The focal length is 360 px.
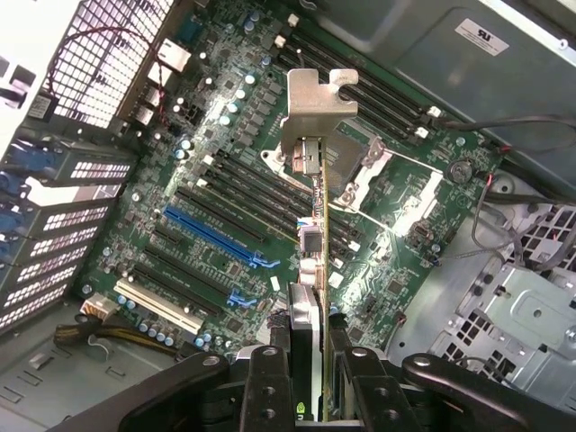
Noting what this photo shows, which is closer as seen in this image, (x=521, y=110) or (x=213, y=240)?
(x=521, y=110)

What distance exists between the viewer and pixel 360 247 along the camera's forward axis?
0.331 meters

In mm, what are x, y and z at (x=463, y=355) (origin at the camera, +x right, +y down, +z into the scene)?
(166, 127, 332)

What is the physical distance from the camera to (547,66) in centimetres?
19.8

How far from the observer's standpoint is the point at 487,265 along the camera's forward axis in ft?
1.155

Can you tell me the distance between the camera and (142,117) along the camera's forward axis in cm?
30.0

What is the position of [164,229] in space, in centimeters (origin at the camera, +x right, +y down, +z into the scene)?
(-11.3, 0.9, 32.5)

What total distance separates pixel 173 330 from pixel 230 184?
0.150 meters

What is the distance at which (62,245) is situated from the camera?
267mm

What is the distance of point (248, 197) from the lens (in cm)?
32.2

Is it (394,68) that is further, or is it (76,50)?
(394,68)

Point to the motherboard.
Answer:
(405, 206)

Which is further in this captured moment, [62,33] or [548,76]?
[548,76]

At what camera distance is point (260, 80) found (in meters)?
0.311

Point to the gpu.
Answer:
(305,243)

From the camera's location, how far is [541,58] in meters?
0.194

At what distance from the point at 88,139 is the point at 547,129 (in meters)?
0.333

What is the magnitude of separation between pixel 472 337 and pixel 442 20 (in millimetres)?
274

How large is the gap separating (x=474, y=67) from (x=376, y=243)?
6.42 inches
